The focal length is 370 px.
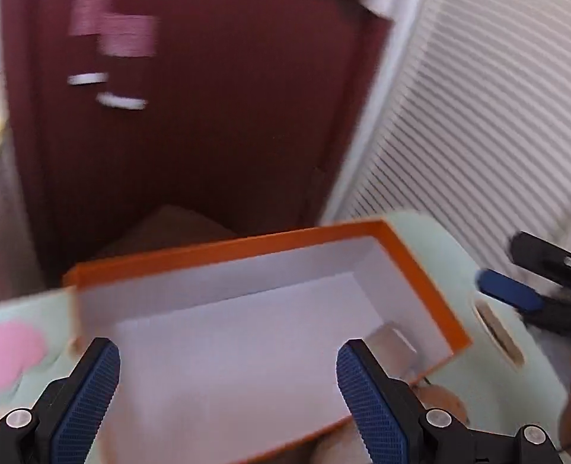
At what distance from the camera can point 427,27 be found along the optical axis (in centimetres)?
70.0

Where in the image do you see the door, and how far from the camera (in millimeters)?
[217, 61], 649 millimeters

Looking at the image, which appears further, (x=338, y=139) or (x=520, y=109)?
(x=338, y=139)

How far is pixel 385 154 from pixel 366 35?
0.30 meters

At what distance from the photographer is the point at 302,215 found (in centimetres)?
108.4

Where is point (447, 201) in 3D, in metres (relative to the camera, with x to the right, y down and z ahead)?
(0.358, -0.068, 0.747)

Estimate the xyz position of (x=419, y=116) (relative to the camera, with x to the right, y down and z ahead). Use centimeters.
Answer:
(31.8, -26.6, 78.1)

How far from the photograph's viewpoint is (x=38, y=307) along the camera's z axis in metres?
0.21

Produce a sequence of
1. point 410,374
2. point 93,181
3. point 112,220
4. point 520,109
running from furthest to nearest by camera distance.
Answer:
1. point 112,220
2. point 93,181
3. point 520,109
4. point 410,374

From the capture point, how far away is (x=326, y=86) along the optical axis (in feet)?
2.64

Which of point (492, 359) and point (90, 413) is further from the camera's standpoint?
point (492, 359)

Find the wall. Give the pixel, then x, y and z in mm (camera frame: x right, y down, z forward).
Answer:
[513,102], at (447, -246, 569)

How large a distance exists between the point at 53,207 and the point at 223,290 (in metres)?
0.65

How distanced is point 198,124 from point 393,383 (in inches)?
28.43

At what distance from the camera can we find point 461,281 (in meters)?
0.37

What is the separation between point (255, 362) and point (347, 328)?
0.08 meters

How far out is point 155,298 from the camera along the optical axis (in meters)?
0.22

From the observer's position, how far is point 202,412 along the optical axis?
0.645 ft

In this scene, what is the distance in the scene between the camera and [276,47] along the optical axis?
0.68m

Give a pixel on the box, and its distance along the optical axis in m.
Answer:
[264,345], 0.245 m
